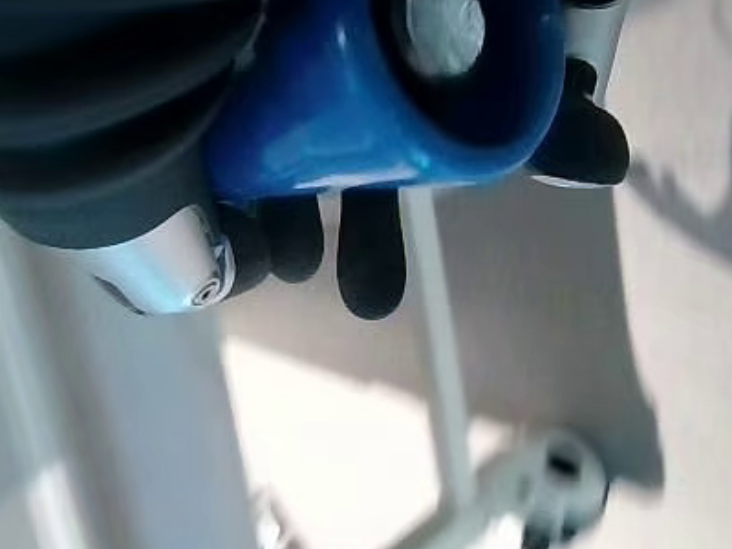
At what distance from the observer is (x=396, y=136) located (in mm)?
62

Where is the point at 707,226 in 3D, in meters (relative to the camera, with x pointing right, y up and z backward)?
(0.282, 0.040, -0.466)

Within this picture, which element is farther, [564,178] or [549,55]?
[564,178]

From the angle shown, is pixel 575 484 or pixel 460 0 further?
pixel 575 484

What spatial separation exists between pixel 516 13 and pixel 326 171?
30 millimetres

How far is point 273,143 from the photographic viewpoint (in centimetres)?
7.4

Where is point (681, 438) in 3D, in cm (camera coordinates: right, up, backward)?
(28.6, -14.8, -52.2)

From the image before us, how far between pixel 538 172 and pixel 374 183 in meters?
0.062

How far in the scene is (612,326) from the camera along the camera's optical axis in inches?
20.83

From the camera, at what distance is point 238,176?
0.085 meters

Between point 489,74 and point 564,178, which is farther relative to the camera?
point 564,178

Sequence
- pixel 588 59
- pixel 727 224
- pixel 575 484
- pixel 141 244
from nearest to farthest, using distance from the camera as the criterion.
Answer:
pixel 141 244, pixel 588 59, pixel 727 224, pixel 575 484

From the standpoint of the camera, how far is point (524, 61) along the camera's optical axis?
69 mm

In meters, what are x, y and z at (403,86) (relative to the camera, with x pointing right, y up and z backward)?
(0.004, 0.020, -0.062)

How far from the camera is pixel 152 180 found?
7.4 centimetres

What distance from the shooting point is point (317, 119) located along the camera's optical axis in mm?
67

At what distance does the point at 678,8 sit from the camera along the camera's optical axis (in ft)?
1.435

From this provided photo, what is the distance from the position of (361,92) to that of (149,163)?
2.5cm

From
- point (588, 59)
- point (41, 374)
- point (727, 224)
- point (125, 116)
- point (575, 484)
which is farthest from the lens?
point (575, 484)

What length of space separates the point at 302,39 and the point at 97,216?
0.036 meters

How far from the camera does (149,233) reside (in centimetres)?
8.5
